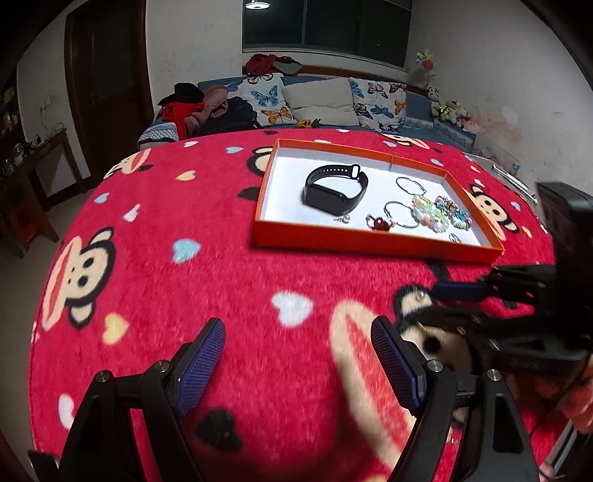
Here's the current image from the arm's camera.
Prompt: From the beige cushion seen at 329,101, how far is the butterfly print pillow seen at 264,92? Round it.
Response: about 52 cm

